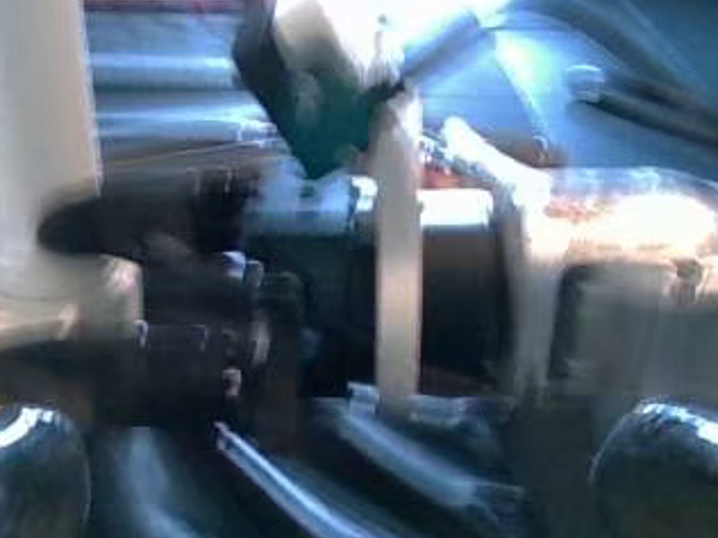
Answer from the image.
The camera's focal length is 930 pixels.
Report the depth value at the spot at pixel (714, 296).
Close to 21.5 centimetres.
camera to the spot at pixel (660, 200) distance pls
About 22.1 centimetres.
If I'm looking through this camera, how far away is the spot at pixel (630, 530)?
It's roughly 9.7 centimetres from the lens.
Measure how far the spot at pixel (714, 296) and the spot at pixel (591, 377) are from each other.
Somewhere around 3.2 centimetres.
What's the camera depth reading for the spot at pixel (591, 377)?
22.3 centimetres, roughly.
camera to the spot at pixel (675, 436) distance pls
The camera is 9.0 centimetres from the spot at pixel (675, 436).
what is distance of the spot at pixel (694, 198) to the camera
The spot at pixel (694, 198) sits about 22.3 centimetres away.
